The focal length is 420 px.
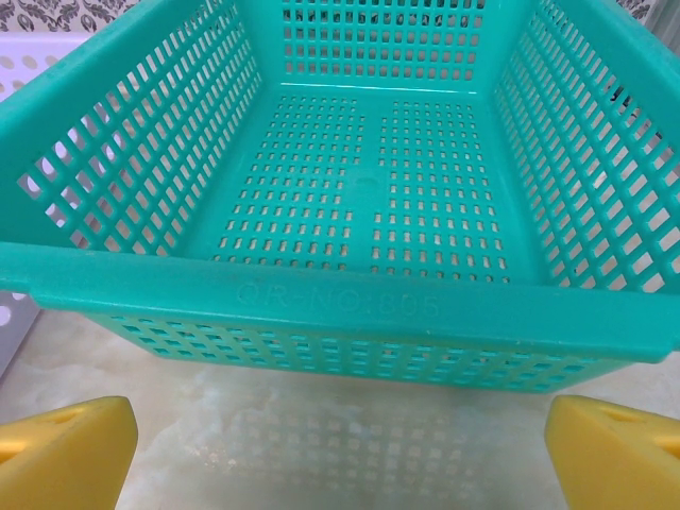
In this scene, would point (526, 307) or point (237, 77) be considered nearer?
point (526, 307)

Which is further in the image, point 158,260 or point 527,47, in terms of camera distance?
point 527,47

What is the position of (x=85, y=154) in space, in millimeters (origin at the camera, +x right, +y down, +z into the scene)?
(-106, -43, 171)

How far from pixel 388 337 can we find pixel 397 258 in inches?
5.86

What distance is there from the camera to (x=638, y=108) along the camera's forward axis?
0.603 feet

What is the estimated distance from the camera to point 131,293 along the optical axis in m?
0.093

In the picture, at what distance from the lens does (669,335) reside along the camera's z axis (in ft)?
0.285

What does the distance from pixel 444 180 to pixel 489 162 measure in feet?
0.132

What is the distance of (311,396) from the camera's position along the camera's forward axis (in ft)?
0.610

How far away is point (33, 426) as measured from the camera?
7.7 centimetres

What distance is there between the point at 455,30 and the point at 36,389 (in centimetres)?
37.5

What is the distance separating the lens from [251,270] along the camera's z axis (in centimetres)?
9.5

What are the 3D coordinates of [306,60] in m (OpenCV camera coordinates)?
(-0.030, -0.176, 0.367)

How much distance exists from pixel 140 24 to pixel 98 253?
0.170 metres

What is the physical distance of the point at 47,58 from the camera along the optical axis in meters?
0.365

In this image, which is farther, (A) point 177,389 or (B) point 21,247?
(A) point 177,389

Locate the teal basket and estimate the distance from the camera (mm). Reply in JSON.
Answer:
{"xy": [351, 303], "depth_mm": 91}

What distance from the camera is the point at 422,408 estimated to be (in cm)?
18.2
